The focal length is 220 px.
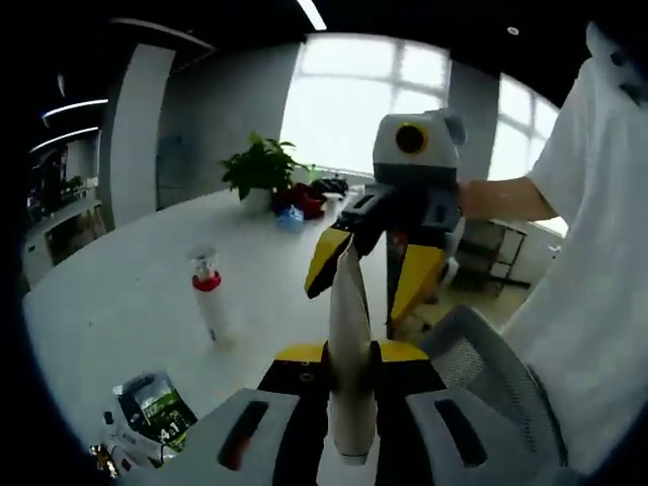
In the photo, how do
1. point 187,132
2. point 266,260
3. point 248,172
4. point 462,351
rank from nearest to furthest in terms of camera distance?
1. point 462,351
2. point 266,260
3. point 248,172
4. point 187,132

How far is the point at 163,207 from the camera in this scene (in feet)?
7.855

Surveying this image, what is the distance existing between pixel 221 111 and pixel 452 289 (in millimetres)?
3349

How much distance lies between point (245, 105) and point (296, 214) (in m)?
2.091

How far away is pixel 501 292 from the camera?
2038 millimetres

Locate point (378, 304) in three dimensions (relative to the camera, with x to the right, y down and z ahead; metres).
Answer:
(0.073, 0.123, 0.465)

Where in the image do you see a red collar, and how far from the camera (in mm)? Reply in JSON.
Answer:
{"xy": [207, 284], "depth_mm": 238}

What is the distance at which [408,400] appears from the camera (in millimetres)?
55

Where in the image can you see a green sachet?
(162, 407)

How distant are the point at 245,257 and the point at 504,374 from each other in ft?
2.036

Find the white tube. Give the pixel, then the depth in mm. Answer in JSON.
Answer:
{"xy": [349, 380], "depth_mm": 88}

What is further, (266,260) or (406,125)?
(266,260)

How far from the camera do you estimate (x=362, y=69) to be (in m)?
1.657

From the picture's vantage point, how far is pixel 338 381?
0.089m

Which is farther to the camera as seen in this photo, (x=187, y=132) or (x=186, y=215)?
(x=187, y=132)

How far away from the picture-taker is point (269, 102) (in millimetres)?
1851

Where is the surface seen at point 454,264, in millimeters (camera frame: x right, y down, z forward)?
(629, 91, 1127)

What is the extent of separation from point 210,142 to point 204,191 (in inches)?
25.89

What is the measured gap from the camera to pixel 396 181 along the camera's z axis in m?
0.186

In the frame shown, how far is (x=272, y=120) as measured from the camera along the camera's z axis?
1.935 meters
